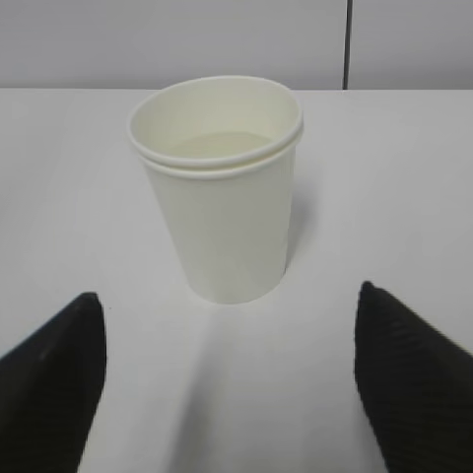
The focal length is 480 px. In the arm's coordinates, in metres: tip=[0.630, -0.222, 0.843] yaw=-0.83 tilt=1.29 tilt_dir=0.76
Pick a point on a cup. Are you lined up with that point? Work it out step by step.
Cup: pixel (214, 140)
Spot straight below the gripper: (248, 468)
Error right in the image ~ -0.008 m
Error up in the image ~ 0.128 m
Image right, in the arm's axes = (cos(yaw), sin(yaw)) = (cos(-0.83), sin(-0.83)) = (0.675, -0.738)
Image up, in the arm's axes = (-sin(yaw), cos(yaw)) = (0.738, 0.675)
Move = error right * image right + error up * image up = -0.008 * (0.675, -0.738) + 0.128 * (0.738, 0.675) = (0.089, 0.092) m
Target = tip + move = (0.630, -0.222) + (0.089, 0.092) = (0.719, -0.130) m
Distance to move = sqrt(0.089**2 + 0.092**2) = 0.128 m
Lined up (within 0.02 m)? 0.128 >= 0.02, so no
